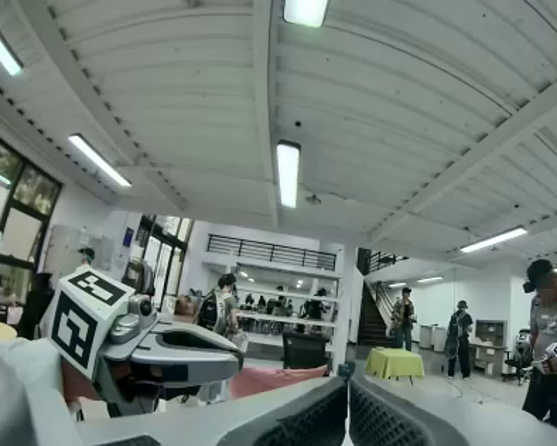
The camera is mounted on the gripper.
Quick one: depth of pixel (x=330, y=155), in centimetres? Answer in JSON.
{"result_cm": 252.5}
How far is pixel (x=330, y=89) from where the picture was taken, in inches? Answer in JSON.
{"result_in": 69.0}
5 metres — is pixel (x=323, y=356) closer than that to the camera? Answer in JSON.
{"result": true}
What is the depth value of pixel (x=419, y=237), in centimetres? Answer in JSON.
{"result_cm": 380.3}
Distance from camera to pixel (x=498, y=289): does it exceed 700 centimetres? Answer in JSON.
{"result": false}
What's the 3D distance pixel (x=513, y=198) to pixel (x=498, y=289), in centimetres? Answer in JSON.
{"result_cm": 305.3}
